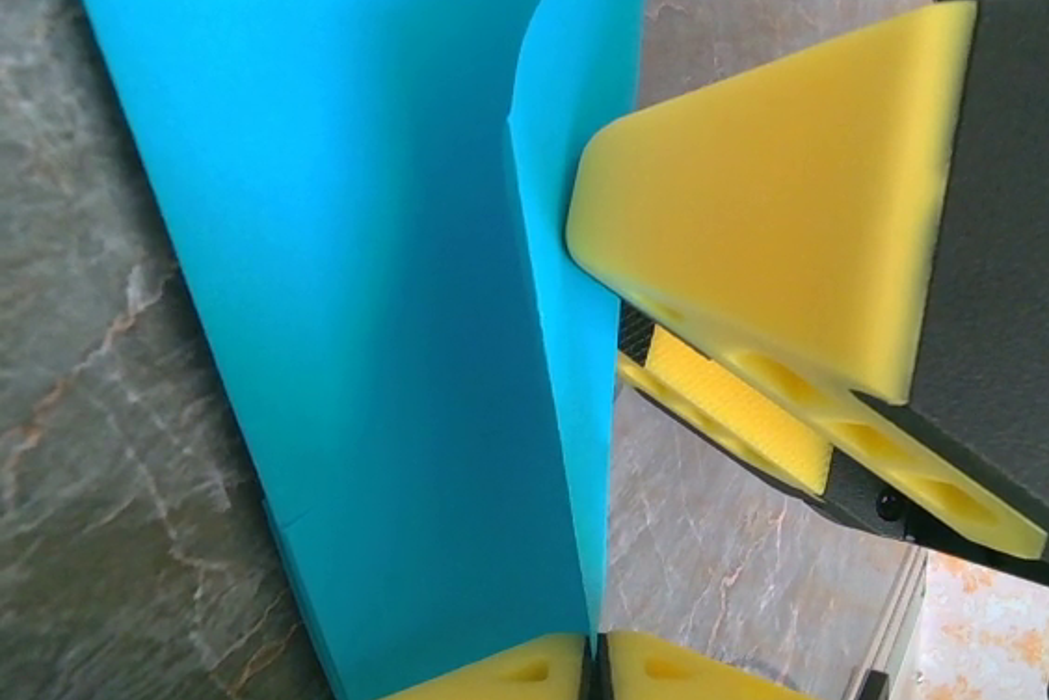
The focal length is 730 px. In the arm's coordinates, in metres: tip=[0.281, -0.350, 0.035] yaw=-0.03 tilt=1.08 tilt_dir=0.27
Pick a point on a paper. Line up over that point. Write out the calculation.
Paper: at (317, 94)
Spot straight below the gripper: (456, 623)
Offset right in the picture: about -0.023 m
Offset up in the picture: about 0.067 m
Picture right, in the arm's axes = (cos(yaw), sin(yaw)) = (cos(-0.03), sin(-0.03)) = (1.000, -0.030)
Picture up, in the arm's axes = (-sin(yaw), cos(yaw)) = (0.030, 1.000)
Move = offset right * picture right + offset up * picture up = -0.023 * (1.000, -0.030) + 0.067 * (0.030, 1.000) = (-0.021, 0.068) m
New position = tip + move = (0.281, -0.350) + (-0.021, 0.068) = (0.260, -0.282) m
Distance to move = sqrt((-0.021)^2 + 0.068^2) = 0.071 m
Already lined up (within 0.02 m)? 0.071 >= 0.02, so no
